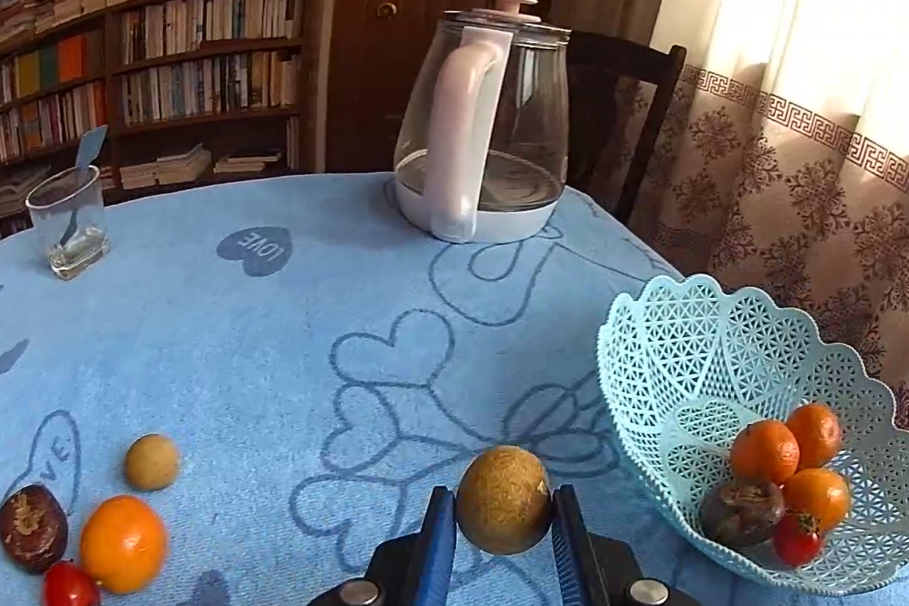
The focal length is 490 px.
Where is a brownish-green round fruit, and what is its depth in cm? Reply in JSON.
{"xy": [501, 498], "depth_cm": 10.8}
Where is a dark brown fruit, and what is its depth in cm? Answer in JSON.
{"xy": [742, 512], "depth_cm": 19.5}
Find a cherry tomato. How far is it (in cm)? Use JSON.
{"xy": [799, 540], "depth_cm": 18.4}
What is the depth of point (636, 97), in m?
1.064
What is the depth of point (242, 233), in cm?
34.6
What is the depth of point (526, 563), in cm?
19.3
